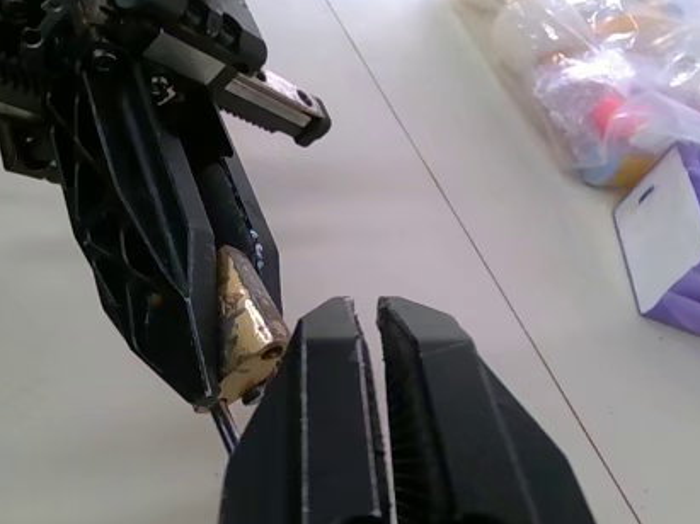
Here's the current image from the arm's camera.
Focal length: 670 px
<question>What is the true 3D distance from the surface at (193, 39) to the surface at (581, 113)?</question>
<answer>Close to 34.3 centimeters.</answer>
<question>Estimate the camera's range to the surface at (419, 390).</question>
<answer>The depth is 7.2 centimeters.</answer>
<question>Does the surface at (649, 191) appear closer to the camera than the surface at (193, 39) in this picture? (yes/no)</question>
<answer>No.</answer>
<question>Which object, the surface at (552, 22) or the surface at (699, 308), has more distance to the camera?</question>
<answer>The surface at (552, 22), by depth.</answer>
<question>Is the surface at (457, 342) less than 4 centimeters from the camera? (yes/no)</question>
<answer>No.</answer>
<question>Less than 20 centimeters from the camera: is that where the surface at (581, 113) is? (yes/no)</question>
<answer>No.</answer>
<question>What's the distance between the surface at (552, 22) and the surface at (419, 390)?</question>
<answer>About 45.7 centimeters apart.</answer>
